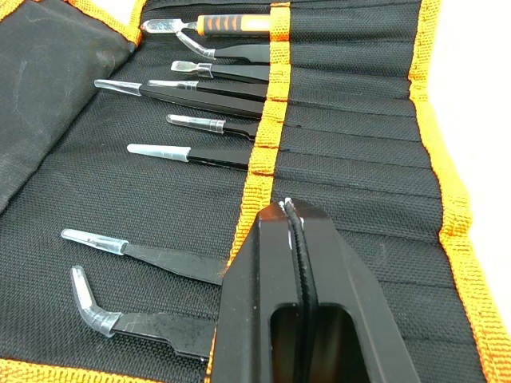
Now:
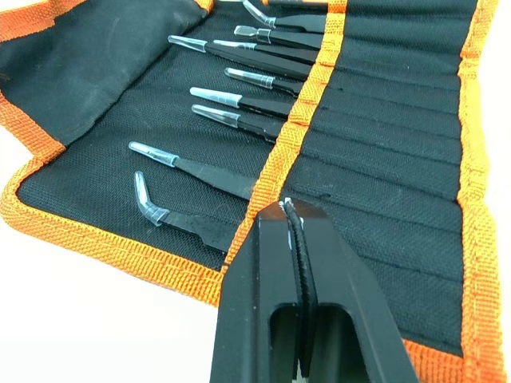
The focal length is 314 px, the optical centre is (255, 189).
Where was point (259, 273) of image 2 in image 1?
on the gripper
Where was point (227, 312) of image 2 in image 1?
on the gripper
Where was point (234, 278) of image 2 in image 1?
on the gripper
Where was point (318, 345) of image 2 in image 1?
on the gripper
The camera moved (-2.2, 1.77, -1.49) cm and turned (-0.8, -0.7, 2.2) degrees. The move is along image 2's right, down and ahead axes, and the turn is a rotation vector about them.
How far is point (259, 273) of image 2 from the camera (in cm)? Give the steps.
Same point in image 1: it moves with the camera, so can't triangulate
Depth by eye ≈ 6.5 cm
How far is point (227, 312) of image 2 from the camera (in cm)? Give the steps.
Same point in image 1: it moves with the camera, so can't triangulate
Depth by eye ≈ 6.1 cm
